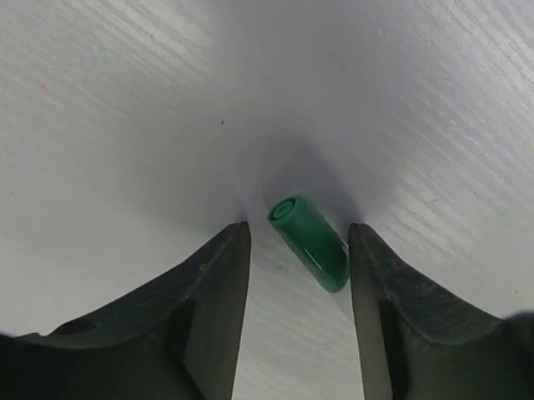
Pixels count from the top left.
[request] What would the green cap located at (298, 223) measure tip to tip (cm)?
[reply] Roughly 3.0 cm
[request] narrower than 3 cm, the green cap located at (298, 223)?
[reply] Yep
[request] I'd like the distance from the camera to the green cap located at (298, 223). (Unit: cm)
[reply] Roughly 14.0 cm
